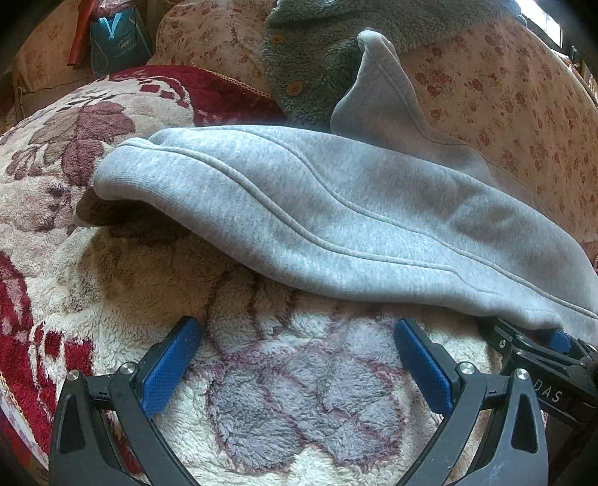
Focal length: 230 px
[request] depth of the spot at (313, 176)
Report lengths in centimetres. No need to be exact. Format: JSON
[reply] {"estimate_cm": 14}
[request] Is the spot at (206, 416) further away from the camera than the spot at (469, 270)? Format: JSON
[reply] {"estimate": false}
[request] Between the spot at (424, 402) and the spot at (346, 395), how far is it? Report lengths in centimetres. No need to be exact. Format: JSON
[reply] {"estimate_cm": 4}
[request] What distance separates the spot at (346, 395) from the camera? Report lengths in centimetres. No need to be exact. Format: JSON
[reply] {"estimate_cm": 8}
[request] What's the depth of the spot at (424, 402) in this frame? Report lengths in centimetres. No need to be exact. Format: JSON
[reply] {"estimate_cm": 8}
